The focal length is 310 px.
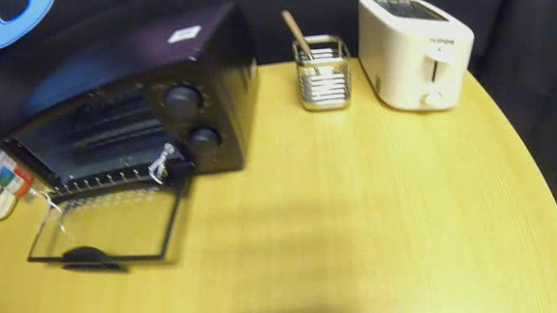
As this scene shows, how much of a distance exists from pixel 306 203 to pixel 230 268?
0.12 metres

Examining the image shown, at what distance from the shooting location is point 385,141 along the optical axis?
0.40m

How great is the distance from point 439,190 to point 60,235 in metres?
0.55

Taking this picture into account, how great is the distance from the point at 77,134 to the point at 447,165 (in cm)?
59.6

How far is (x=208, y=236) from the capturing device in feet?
1.12

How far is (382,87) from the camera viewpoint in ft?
1.43

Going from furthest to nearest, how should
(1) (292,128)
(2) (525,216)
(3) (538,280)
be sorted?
(1) (292,128)
(2) (525,216)
(3) (538,280)

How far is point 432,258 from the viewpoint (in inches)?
10.47

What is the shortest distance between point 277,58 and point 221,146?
1.498 ft

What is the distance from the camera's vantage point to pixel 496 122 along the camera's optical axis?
0.39 metres

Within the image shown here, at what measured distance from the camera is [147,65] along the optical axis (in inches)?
11.09

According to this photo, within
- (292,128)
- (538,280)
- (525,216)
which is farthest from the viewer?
(292,128)

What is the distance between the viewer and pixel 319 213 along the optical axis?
0.33 m

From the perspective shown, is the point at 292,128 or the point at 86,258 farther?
the point at 292,128

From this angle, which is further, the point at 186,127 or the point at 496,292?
the point at 186,127

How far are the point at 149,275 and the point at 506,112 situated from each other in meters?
0.98

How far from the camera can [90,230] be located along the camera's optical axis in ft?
1.28

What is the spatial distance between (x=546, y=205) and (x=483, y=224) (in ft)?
0.36

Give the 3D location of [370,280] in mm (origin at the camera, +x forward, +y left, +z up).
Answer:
(264, -88, -133)

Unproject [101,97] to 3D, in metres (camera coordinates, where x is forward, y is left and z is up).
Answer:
(0.293, 0.187, 0.087)

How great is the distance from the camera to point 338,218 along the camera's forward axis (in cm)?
32.4

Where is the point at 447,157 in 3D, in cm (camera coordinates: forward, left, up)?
(35.9, -21.3, 1.1)

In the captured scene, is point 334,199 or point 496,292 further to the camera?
point 334,199
